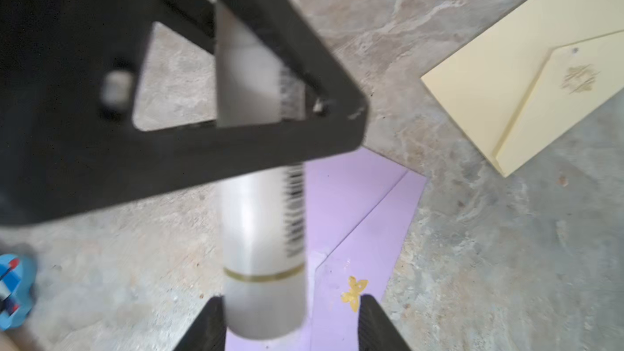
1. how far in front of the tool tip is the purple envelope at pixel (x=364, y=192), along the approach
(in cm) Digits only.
16
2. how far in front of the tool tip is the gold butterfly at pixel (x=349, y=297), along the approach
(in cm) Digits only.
11
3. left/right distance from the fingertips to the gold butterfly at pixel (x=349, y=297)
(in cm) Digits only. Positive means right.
6
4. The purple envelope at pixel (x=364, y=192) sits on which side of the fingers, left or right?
right
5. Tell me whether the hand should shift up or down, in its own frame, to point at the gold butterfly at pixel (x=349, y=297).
down
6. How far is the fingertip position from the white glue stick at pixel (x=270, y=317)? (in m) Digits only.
0.02
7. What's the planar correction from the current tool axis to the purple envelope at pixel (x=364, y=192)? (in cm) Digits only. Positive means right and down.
(7, 7)
